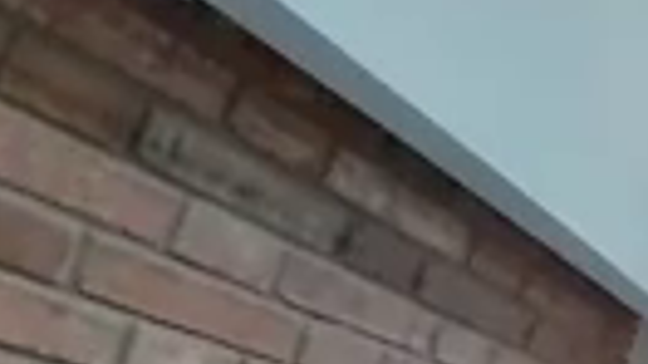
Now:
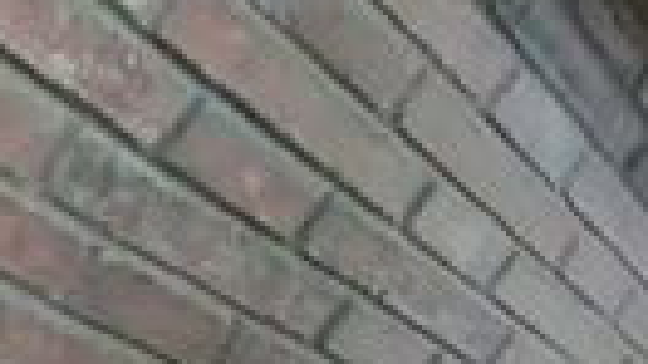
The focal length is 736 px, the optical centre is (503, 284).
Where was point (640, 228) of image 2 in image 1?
[374, 300]
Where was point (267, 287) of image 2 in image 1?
out of view
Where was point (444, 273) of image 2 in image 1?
out of view
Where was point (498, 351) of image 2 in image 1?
out of view
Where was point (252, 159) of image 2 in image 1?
out of view
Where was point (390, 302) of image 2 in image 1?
out of view
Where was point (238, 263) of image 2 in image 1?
out of view
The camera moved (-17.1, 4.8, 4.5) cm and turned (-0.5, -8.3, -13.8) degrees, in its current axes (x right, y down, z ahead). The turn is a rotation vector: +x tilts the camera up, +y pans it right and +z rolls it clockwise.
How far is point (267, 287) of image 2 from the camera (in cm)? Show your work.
In image 1: out of view, so can't triangulate
Depth by eye ≈ 53.4 cm
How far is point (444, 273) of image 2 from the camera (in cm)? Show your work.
In image 1: out of view, so can't triangulate
Depth by eye ≈ 63.2 cm
